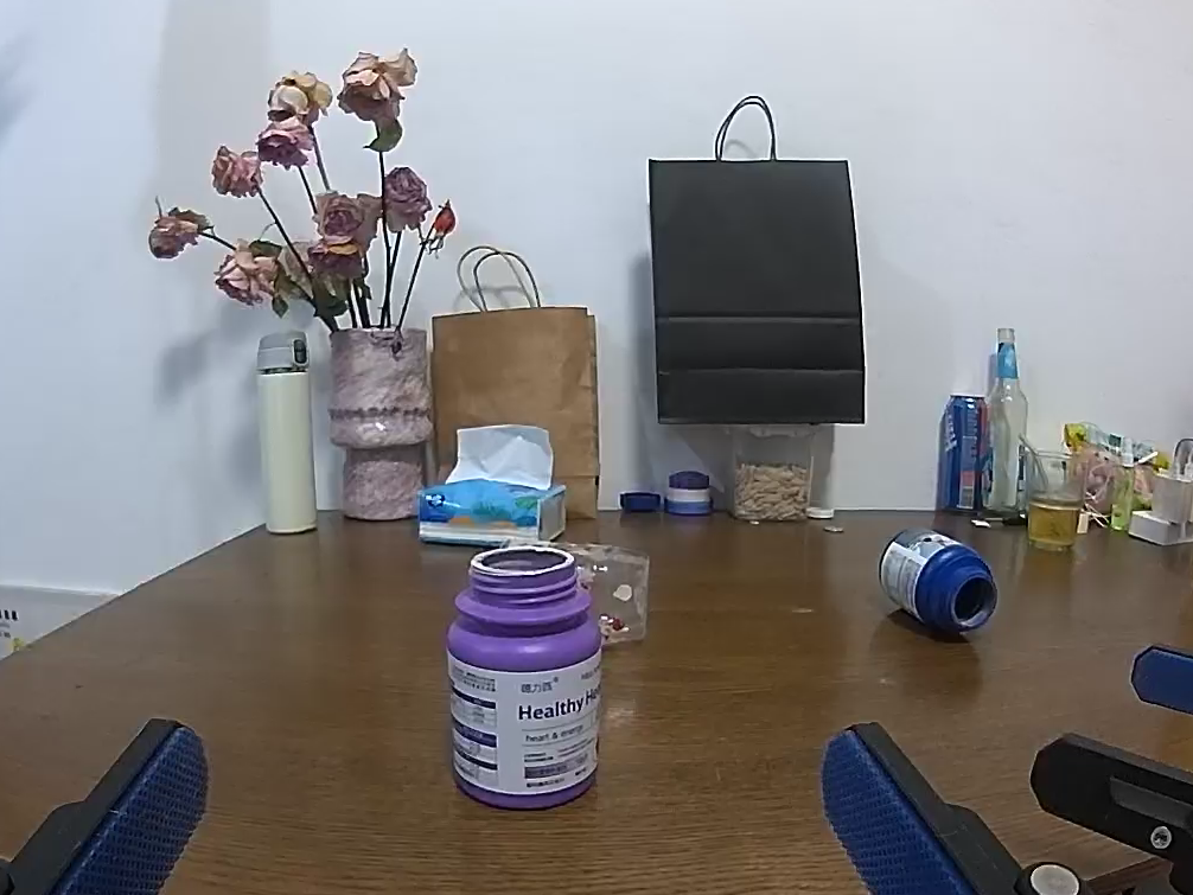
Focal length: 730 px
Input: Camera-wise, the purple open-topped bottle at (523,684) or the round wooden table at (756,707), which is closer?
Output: the purple open-topped bottle
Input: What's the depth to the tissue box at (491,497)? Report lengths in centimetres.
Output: approximately 74.4 centimetres
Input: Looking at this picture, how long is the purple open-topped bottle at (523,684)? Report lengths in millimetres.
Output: approximately 111 millimetres
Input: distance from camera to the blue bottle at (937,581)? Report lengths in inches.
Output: approximately 17.0 inches
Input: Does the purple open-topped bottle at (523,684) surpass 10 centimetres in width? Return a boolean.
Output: false
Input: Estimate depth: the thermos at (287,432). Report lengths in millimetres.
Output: approximately 816 millimetres
